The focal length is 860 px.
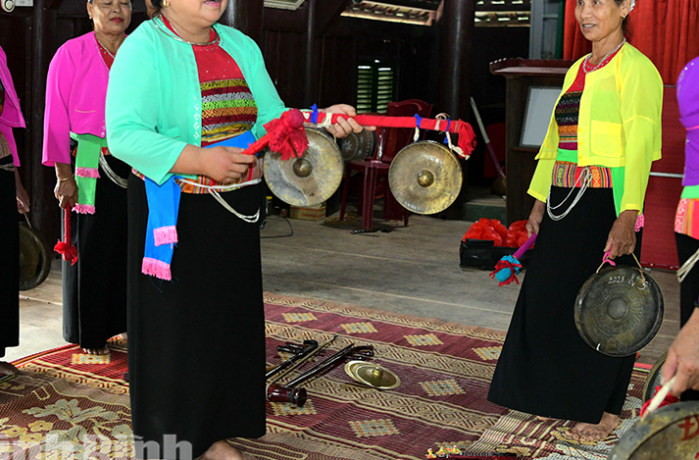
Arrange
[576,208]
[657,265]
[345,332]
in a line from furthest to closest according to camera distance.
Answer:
1. [657,265]
2. [345,332]
3. [576,208]

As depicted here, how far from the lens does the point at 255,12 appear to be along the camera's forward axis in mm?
5026

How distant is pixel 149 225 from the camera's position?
2.57m

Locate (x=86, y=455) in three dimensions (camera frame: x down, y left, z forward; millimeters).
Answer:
(765, 890, 2977)

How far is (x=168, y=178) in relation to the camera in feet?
8.31

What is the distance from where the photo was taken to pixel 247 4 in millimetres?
4984

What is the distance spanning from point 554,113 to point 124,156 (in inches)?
63.3

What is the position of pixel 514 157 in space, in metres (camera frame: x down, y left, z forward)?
(-0.62, -1.40, 7.25)

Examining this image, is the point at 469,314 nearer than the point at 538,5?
Yes

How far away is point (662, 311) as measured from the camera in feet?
9.54

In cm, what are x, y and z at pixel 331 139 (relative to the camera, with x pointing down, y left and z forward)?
(-34, 7, 326)

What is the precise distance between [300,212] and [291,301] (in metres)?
3.34

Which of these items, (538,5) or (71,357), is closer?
(71,357)

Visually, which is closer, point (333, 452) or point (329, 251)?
point (333, 452)

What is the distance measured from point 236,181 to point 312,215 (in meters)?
5.77

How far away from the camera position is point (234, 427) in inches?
111

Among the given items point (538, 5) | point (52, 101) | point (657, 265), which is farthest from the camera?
point (538, 5)

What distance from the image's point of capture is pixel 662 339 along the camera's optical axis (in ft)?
14.9

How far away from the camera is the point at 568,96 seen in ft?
10.1

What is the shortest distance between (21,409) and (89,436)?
44 cm

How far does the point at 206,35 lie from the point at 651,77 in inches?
59.1

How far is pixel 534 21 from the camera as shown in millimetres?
8489

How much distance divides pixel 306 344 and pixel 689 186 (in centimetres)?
262
